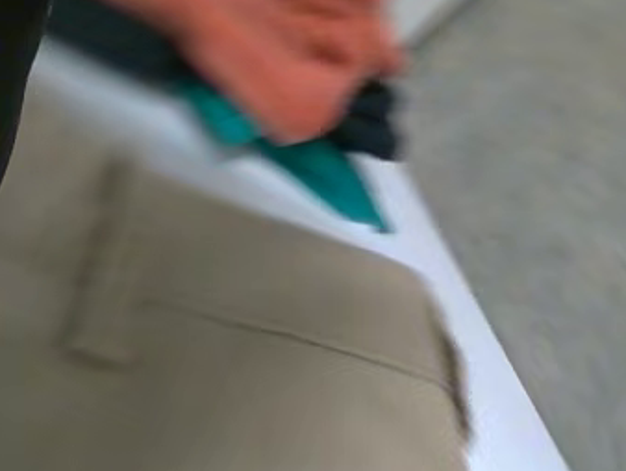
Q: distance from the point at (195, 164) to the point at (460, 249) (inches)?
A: 15.9
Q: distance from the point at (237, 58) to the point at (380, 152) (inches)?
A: 9.0
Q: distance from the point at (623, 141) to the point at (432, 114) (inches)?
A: 9.6
